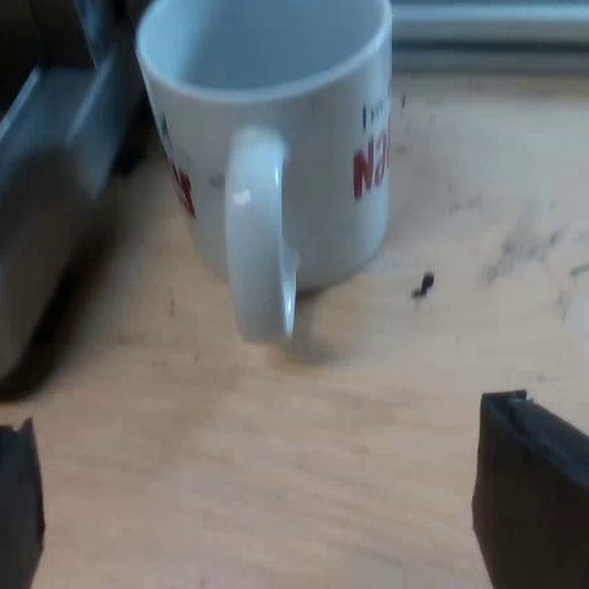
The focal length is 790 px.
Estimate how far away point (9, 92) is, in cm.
31.4
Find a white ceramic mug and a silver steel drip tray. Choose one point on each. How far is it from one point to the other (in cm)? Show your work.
White ceramic mug: at (317, 187), depth ≈ 25.8 cm
Silver steel drip tray: at (5, 252), depth ≈ 26.5 cm
Offset across the image ≈ 10.5 cm
Depth offset = 26.5 − 25.8 = 0.7 cm
Straight-line distance = √(offset across the image² + depth offset²) = √(10.5² + 0.7²) = 10.5 cm
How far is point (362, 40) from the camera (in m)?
0.274
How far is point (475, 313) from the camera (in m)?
0.283
